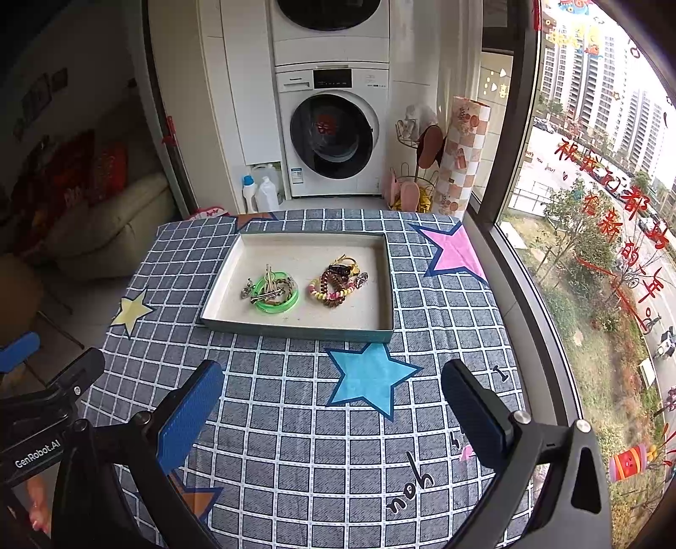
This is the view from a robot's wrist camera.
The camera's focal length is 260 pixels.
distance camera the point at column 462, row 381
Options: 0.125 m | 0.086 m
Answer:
0.086 m
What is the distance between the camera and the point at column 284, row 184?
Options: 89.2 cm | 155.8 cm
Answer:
155.8 cm
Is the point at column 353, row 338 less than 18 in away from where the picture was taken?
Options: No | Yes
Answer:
Yes
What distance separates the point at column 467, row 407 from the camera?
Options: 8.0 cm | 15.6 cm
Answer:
8.0 cm
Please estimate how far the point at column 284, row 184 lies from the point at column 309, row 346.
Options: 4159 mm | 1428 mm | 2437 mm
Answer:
1428 mm
